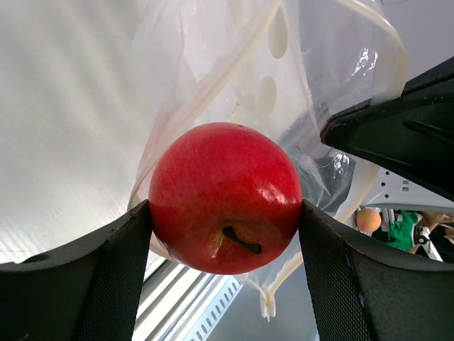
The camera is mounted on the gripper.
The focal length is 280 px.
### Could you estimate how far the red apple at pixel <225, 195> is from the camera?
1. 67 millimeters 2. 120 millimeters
2.

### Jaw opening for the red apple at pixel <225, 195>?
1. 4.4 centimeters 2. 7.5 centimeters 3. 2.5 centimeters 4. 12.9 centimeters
2.

